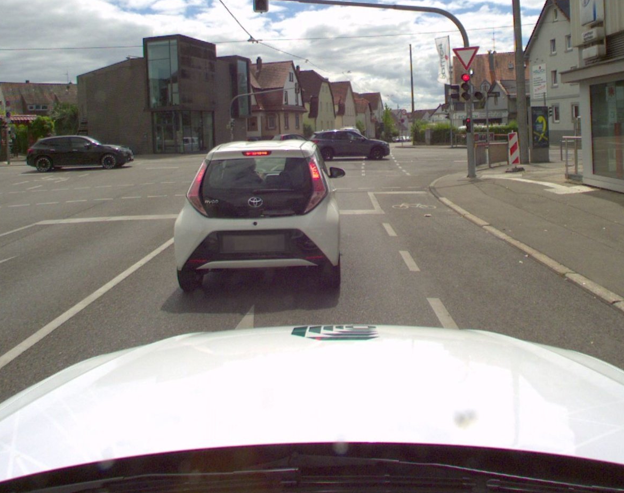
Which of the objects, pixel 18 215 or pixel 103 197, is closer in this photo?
pixel 18 215

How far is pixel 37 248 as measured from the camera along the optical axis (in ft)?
25.4

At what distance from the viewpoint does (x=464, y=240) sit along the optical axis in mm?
7272

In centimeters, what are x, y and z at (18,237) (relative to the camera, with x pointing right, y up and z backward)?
(-481, 21, -881)

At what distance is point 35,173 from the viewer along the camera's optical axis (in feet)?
81.7

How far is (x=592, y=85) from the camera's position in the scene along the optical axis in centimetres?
1053

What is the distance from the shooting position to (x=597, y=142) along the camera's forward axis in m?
10.7

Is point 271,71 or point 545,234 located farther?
point 271,71

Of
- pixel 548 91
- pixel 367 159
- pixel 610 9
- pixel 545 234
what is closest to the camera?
pixel 545 234

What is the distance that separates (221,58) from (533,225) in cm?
4740

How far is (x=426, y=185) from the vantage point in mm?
14558

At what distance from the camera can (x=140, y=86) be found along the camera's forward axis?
42712 millimetres

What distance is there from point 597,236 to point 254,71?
61.3 m

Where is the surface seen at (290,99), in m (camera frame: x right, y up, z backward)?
(-2.72, 18.17, -62.83)

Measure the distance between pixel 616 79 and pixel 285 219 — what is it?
814 cm

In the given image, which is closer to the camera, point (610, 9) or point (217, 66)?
point (610, 9)

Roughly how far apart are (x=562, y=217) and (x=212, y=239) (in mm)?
5999

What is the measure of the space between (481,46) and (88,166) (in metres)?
19.1

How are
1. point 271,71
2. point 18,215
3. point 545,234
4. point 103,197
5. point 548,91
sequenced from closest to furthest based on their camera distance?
point 545,234 → point 18,215 → point 103,197 → point 548,91 → point 271,71

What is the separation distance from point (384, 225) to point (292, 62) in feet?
192

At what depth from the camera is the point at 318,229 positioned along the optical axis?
4961 millimetres

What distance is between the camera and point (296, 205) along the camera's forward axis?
195 inches

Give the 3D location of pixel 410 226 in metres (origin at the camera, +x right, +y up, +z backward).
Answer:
(1.61, 0.35, -8.53)
